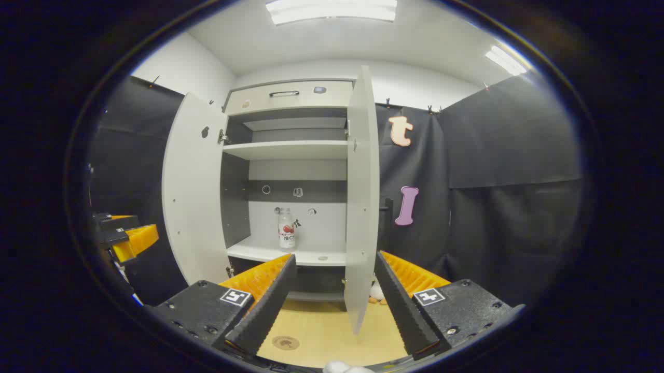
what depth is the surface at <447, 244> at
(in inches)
I'd estimate 39.5 inches.
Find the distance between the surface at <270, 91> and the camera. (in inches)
Depth: 19.0 inches.
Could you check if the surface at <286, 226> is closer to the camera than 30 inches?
yes
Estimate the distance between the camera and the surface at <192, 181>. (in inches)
It's about 13.1 inches away.
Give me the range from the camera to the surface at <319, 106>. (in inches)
Roughly 19.9 inches.
